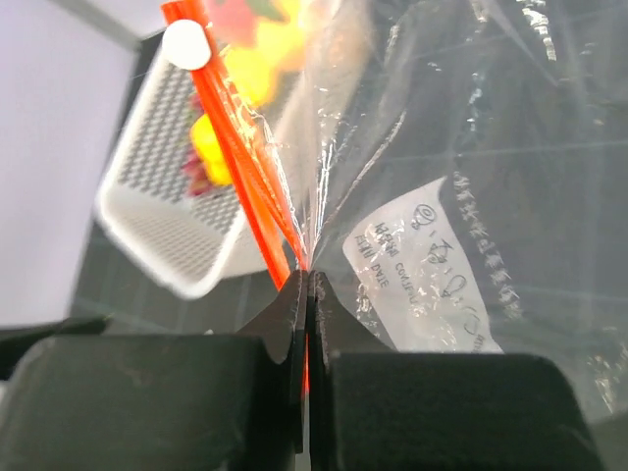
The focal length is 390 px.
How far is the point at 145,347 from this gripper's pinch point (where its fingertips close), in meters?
0.12

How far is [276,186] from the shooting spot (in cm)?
14.6

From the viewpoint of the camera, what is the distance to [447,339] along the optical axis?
30.0 centimetres

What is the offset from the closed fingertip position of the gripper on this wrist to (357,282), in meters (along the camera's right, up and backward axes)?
(0.042, -0.026, -0.207)

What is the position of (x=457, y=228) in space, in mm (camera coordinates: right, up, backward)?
(116, 6, -314)

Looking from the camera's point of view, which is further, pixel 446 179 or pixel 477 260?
pixel 446 179

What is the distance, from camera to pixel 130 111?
0.71 m

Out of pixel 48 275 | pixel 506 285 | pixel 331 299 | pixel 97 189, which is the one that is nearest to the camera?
pixel 331 299

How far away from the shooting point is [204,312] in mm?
465

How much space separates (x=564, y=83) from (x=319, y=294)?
292 mm

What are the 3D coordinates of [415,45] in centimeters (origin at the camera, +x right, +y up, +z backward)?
(9.9, 18.7, -37.8)

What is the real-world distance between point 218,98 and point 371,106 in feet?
0.90

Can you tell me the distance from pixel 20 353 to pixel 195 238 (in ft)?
0.71

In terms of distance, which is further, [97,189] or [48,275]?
[97,189]

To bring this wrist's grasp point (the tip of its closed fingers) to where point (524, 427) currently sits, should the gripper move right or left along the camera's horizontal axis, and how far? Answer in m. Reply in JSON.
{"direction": "right", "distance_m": 0.019}

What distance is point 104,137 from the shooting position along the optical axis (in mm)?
750

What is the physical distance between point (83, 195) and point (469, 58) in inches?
27.86

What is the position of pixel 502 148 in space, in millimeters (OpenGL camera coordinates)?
(151, 69, -307)

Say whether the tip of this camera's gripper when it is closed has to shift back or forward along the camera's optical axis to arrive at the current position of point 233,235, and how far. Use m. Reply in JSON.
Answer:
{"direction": "forward", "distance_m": 0.164}

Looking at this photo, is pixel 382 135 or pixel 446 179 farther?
pixel 382 135

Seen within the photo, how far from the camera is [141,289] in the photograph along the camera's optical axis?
0.55 metres

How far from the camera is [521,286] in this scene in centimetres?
27.7

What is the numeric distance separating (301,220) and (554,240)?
21.7cm

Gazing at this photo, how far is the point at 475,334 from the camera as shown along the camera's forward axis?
0.947 feet

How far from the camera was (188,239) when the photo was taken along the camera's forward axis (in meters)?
0.44

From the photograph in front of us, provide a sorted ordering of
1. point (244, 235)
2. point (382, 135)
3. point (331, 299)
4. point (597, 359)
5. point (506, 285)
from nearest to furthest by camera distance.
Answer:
point (331, 299)
point (597, 359)
point (506, 285)
point (244, 235)
point (382, 135)

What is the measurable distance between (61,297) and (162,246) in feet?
1.50
